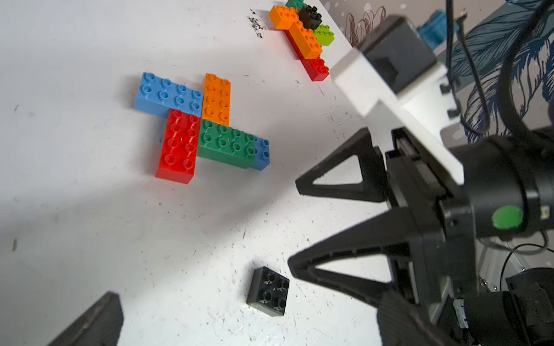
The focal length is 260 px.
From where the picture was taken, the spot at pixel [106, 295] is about 3.4 inches away.
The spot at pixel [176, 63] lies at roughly 12.7 inches from the camera.
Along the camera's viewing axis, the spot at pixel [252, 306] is 10.1 inches out.
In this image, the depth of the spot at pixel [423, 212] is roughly 5.8 inches.
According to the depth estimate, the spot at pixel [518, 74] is 20.8 inches from the camera.
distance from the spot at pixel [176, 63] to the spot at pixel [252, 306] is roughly 10.9 inches
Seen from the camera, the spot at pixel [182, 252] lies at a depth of 9.5 inches.
